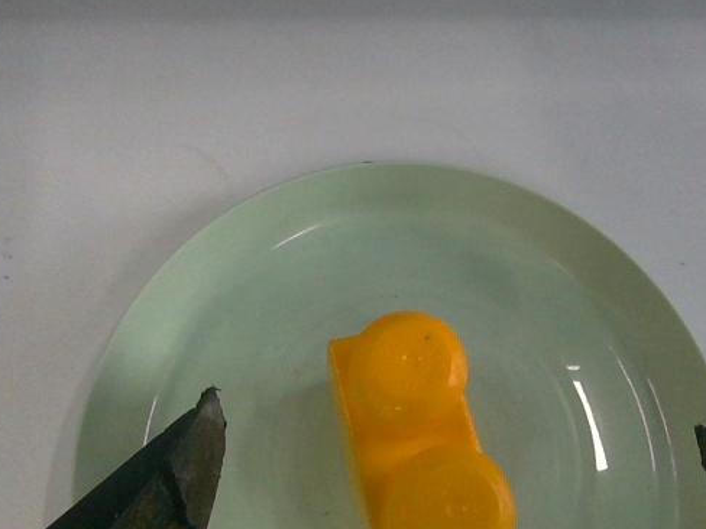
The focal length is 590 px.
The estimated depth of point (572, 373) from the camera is 0.185 meters.
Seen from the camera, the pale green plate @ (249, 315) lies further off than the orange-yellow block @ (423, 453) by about 0.064 meters.
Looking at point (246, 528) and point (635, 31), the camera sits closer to point (246, 528).
